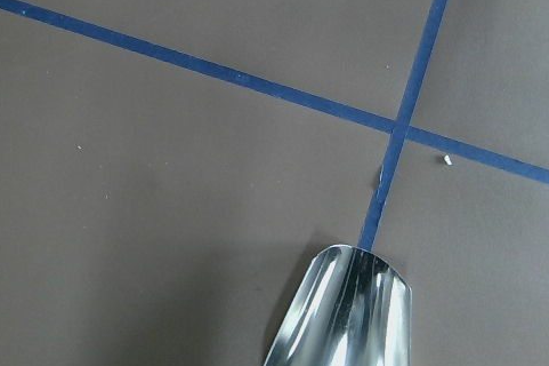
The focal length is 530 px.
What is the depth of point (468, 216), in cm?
37.7
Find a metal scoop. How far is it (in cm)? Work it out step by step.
Pixel: (342, 339)
Edges: (284, 317), (409, 317)
Size in the image = 409 - 284 = 125 px
Physical size: about 8.6 cm
Distance = focal length * physical size / size in the image = 530 * 8.6 / 125 = 36.5 cm
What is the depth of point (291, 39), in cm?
38.6
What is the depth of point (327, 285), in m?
0.356
